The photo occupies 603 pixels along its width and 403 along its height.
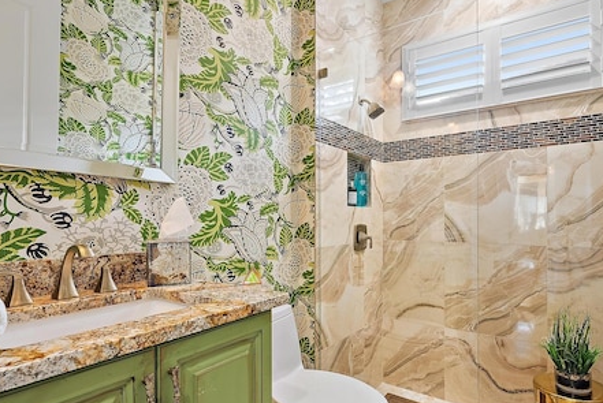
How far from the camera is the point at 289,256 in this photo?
1.86 m

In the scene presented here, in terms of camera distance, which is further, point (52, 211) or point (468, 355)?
point (468, 355)

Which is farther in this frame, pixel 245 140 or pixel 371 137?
pixel 371 137

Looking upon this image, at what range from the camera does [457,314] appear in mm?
2166

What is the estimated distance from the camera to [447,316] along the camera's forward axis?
220 cm

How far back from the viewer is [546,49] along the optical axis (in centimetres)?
209

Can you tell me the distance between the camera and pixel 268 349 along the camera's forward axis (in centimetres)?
103

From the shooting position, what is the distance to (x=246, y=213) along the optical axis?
5.45 ft

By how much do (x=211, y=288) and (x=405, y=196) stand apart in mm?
1579

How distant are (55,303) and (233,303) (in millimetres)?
487

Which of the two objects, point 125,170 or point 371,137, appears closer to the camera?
point 125,170

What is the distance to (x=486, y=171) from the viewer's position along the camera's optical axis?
2.15m

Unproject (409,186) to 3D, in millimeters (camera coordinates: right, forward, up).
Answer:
(715, 2416, 90)

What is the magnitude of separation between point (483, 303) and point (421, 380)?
63cm

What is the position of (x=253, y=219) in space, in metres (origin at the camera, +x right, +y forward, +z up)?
(-0.22, 1.69, -0.09)

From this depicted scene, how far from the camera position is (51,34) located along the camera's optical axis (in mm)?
1122

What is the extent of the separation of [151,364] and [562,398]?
176 cm

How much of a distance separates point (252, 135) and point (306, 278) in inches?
29.9

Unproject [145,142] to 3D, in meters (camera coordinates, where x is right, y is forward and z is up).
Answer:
(-0.55, 1.33, 0.20)

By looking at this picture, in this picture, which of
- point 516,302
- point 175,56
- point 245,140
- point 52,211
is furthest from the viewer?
point 516,302

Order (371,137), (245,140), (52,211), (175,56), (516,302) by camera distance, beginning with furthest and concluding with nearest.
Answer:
(371,137), (516,302), (245,140), (175,56), (52,211)

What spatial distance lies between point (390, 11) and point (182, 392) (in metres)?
2.72

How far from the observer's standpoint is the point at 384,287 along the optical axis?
7.88 feet
